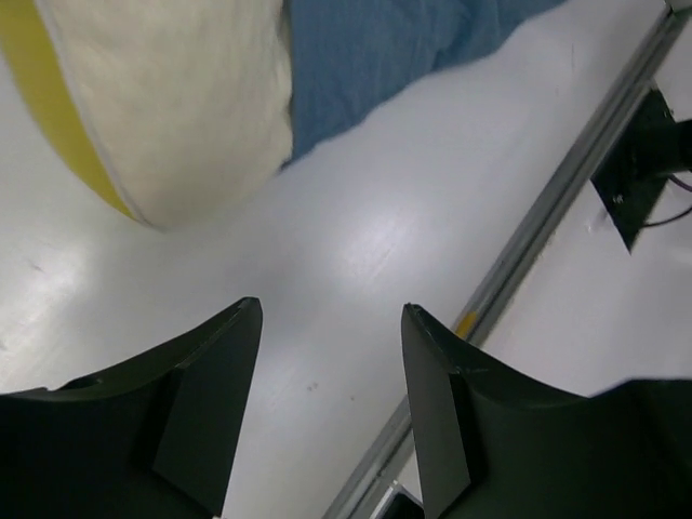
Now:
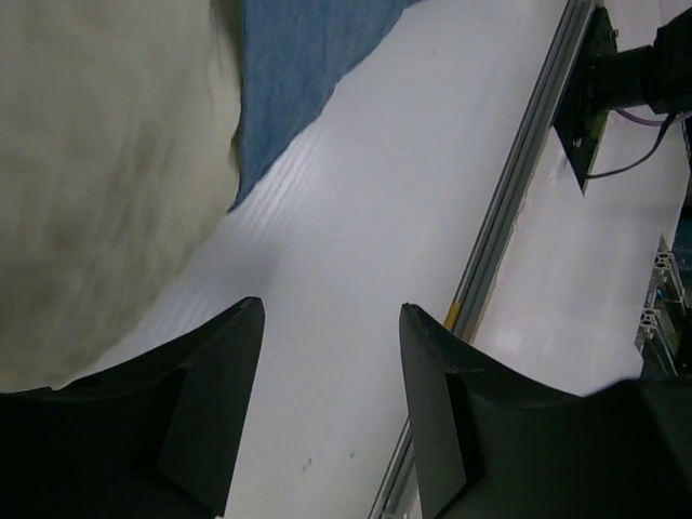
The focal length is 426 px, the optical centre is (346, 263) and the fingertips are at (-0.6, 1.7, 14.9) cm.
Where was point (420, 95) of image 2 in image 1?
[448, 135]
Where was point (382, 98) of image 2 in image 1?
[410, 132]
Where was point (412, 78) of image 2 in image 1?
[442, 121]
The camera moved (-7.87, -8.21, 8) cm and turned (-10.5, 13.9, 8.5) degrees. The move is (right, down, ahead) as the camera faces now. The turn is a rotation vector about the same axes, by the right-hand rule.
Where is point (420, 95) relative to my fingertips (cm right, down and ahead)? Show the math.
Match in image 1: (448, 135)
Lens distortion: small
With the camera's turn undone = (448, 135) rotated by (10.5, -13.9, -8.5) degrees = (320, 41)
Disparity in x = 320 - 420 = -100 px
Pixels from centre = 320 - 346 = -26 px
Depth = (focal length · move right - pixels from centre · move ahead) / disparity = (426 · (-7.87) - (-26) · 8) / (-100) = (-3352.62 - (-208)) / (-100) = -3144.62 / (-100) = 31.4 cm
Right of the camera = (x - centre x) · depth / focal length = (420 - 346) · 31.4 / 426 = 5.5 cm
Down from the camera = (y - centre y) · depth / focal length = (95 - 263) · 31.4 / 426 = -12.4 cm
From the fingertips = (right, down, depth) - fingertips = (5.5, -12.4, 31.4) - (-0.6, 1.7, 14.9) = (6.1, -14.1, 16.5) cm
If I closed now, would that point be between the fingertips? no
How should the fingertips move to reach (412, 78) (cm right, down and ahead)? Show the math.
Match in image 1: (442, 121)
Lens distortion: small
With the camera's turn undone = (442, 121) rotated by (10.5, -13.9, -8.5) degrees = (311, 25)
Disparity in x = 311 - 412 = -101 px
Pixels from centre = 311 - 346 = -35 px
Depth = (focal length · move right - pixels from centre · move ahead) / disparity = (426 · (-7.87) - (-35) · 8) / (-101) = (-3352.62 - (-280)) / (-101) = -3072.62 / (-101) = 30.4 cm
Right of the camera = (x - centre x) · depth / focal length = (412 - 346) · 30.4 / 426 = 4.7 cm
Down from the camera = (y - centre y) · depth / focal length = (78 - 263) · 30.4 / 426 = -13.2 cm
From the fingertips = (right, down, depth) - fingertips = (4.7, -13.2, 30.4) - (-0.6, 1.7, 14.9) = (5.3, -14.9, 15.5) cm
If I closed now, would that point be between the fingertips? no
